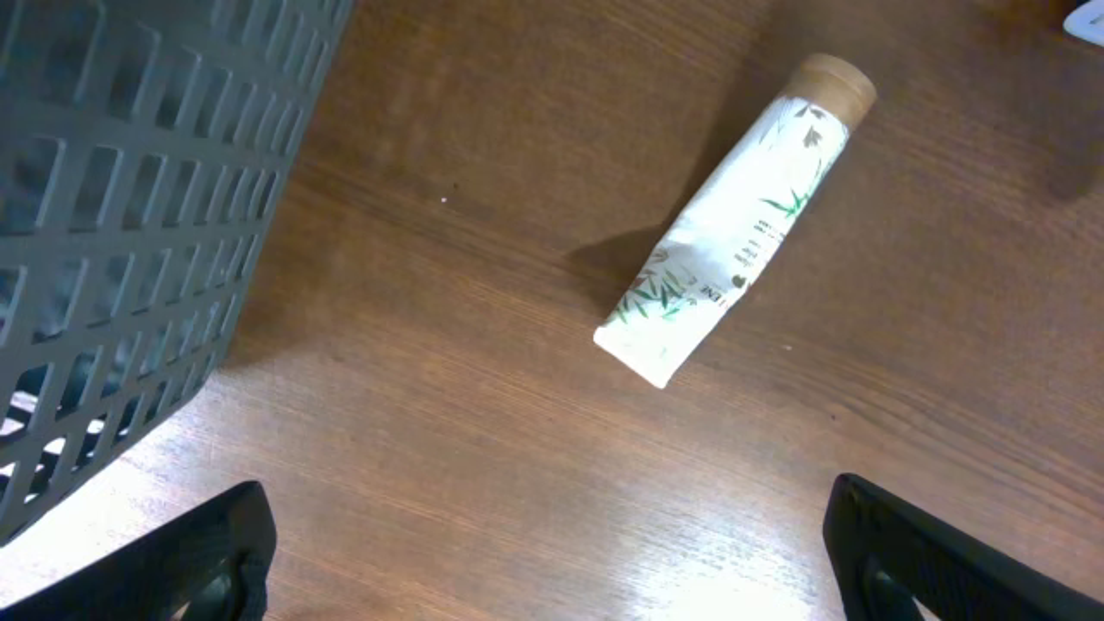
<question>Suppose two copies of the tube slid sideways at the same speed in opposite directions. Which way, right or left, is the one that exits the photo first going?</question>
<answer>Right</answer>
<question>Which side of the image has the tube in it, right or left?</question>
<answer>Right</answer>
